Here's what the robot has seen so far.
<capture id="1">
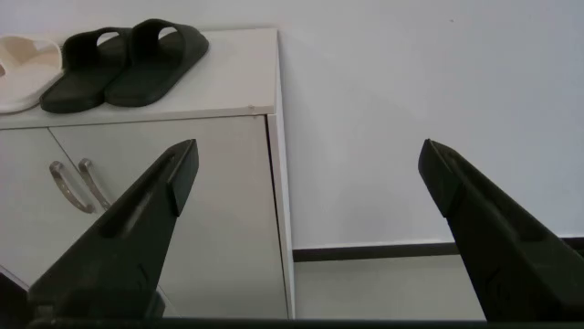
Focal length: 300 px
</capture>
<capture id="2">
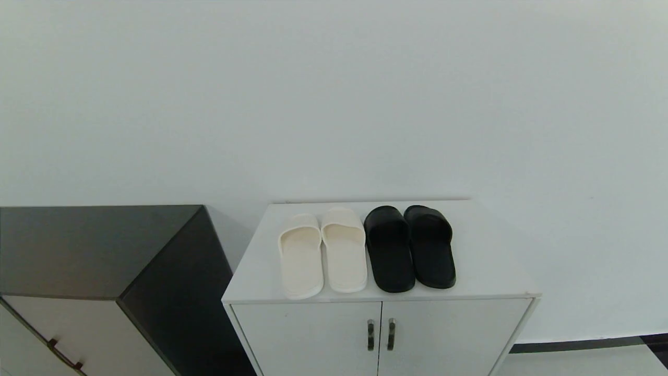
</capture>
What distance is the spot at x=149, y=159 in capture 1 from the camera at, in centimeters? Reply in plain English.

About 44 centimeters from the camera.

